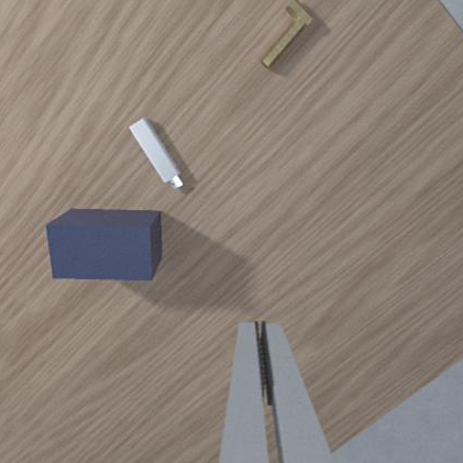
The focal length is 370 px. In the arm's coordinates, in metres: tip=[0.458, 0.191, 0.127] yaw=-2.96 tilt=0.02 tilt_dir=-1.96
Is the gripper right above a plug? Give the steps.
Plug: at (156, 152)
Going straight down, the gripper lands at: (241, 199)
Gap right in the image ≈ -0.056 m
Gap up in the image ≈ 0.031 m
Image right, in the arm's axes = (cos(yaw), sin(yaw)) = (cos(-2.96), sin(-2.96)) = (-0.984, -0.181)
Image up, in the arm's axes = (-sin(yaw), cos(yaw)) = (0.181, -0.984)
Move = gap right * image right + gap up * image up = -0.056 * (-0.984, -0.181) + 0.031 * (0.181, -0.984) = (0.061, -0.020) m
Goal = tip + move = (0.458, 0.191) + (0.061, -0.020) = (0.519, 0.171) m
Distance to move = sqrt(0.061^2 + (-0.020)^2) = 0.064 m
Lined up (within 0.02 m)? 0.064 >= 0.02, so no
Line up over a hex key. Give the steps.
Hex key: at (288, 33)
Going straight down, the gripper lands at: (241, 199)
Gap right in the image ≈ 0.023 m
Gap up in the image ≈ 0.103 m
Image right, in the arm's axes = (cos(yaw), sin(yaw)) = (cos(-2.96), sin(-2.96)) = (-0.984, -0.181)
Image up, in the arm's axes = (-sin(yaw), cos(yaw)) = (0.181, -0.984)
Move = gap right * image right + gap up * image up = 0.023 * (-0.984, -0.181) + 0.103 * (0.181, -0.984) = (-0.004, -0.106) m
Goal = tip + move = (0.458, 0.191) + (-0.004, -0.106) = (0.454, 0.085) m
Distance to move = sqrt((-0.004)^2 + (-0.106)^2) = 0.106 m
Lined up to begin with (within 0.02 m)? 0.106 >= 0.02, so no
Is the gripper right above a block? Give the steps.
Block: at (106, 244)
Going straight down, the gripper lands at: (241, 199)
Gap right in the image ≈ -0.081 m
Gap up in the image ≈ -0.023 m
Image right, in the arm's axes = (cos(yaw), sin(yaw)) = (cos(-2.96), sin(-2.96)) = (-0.984, -0.181)
Image up, in the arm's axes = (-sin(yaw), cos(yaw)) = (0.181, -0.984)
Move = gap right * image right + gap up * image up = -0.081 * (-0.984, -0.181) + (-0.023) * (0.181, -0.984) = (0.076, 0.037) m
Goal = tip + move = (0.458, 0.191) + (0.076, 0.037) = (0.534, 0.228) m
Distance to move = sqrt(0.076^2 + 0.037^2) = 0.085 m
Lined up (within 0.02 m)? 0.085 >= 0.02, so no
